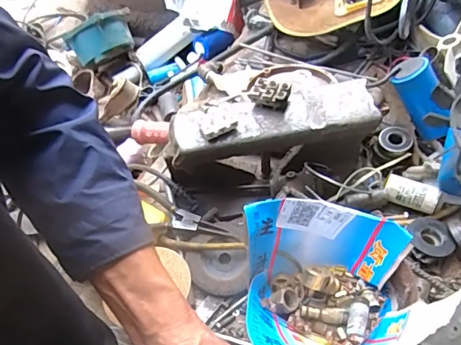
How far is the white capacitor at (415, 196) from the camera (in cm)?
59.7
